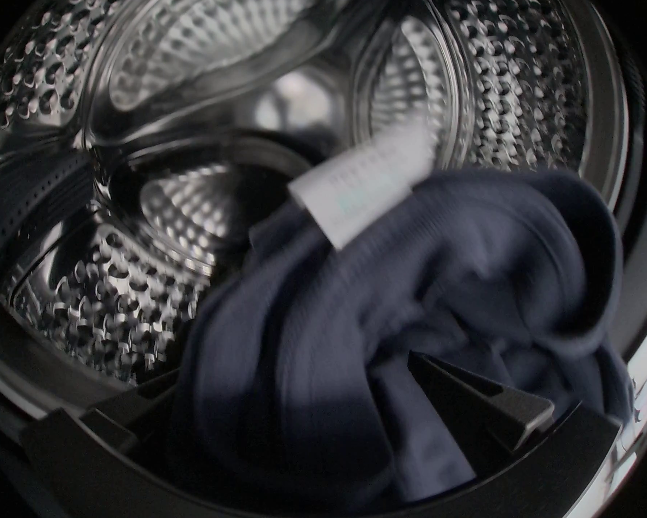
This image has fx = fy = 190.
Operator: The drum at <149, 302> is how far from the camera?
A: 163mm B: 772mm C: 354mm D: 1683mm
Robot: A
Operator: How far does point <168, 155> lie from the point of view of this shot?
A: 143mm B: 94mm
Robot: A
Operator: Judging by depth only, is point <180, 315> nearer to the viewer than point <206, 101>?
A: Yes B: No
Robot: B
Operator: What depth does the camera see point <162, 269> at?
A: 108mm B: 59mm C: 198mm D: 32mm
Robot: C
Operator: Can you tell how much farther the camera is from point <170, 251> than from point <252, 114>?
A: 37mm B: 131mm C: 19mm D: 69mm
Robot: D
